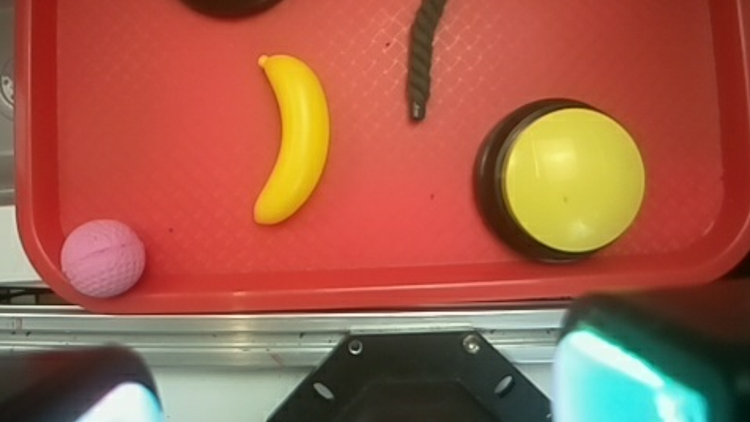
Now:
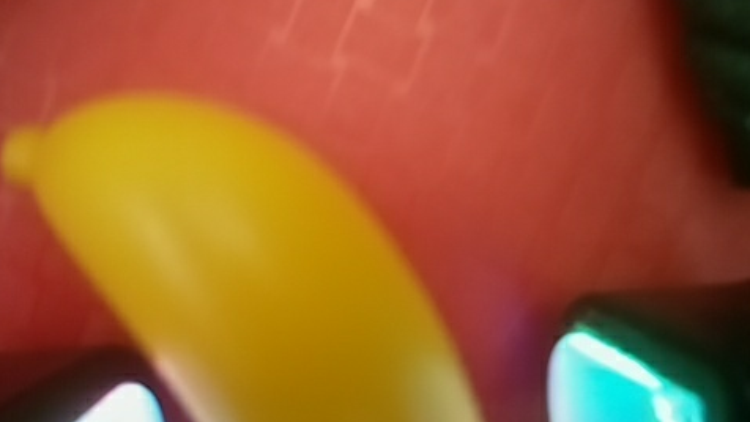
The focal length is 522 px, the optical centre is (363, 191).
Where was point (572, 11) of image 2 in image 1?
[391, 66]
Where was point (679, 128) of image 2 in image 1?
[406, 100]
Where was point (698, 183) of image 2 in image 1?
[407, 115]
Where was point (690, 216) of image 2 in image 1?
[402, 121]
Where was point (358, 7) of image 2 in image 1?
[344, 49]
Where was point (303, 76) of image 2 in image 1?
[327, 59]
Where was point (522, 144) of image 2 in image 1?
[369, 91]
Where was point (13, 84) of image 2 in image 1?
[263, 37]
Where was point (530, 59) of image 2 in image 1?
[378, 73]
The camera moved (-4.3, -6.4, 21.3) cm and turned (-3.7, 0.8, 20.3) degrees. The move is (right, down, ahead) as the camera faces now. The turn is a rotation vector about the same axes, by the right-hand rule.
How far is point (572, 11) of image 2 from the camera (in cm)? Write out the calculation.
Match in image 1: (391, 66)
Lens distortion: small
Without the rotation = (391, 66) rotated by (3.7, -0.8, -20.3) degrees = (332, 30)
Disparity in x = 332 − 572 = -240 px
Pixels from centre = 332 − 363 = -31 px
Depth = (focal length × move right − pixels from centre × move ahead) / disparity = (522 × (-4.3) − (-31) × 21.3) / (-240) = (-2244.6 − (-660.3)) / (-240) = -1584.3 / (-240) = 6.6 cm
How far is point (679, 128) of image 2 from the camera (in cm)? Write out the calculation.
Match in image 1: (406, 100)
Lens distortion: too large to triangulate
Depth ≈ 6.6 cm
